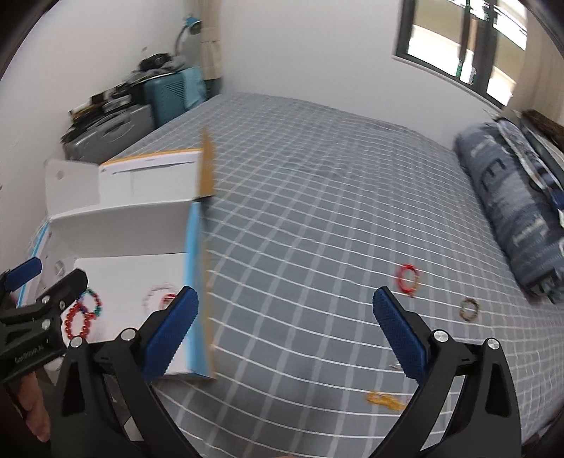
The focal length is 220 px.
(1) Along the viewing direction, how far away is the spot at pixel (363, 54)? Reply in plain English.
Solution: The spot at pixel (363, 54) sits about 77.4 centimeters away.
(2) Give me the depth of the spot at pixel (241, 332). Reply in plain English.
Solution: About 28.7 centimeters.
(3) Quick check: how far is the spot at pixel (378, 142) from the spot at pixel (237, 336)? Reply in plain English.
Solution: Straight line: 91.4 centimeters.
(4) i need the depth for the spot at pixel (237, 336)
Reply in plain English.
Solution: Depth: 28.1 centimeters.
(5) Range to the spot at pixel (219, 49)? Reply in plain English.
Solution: 90.0 centimeters from the camera.
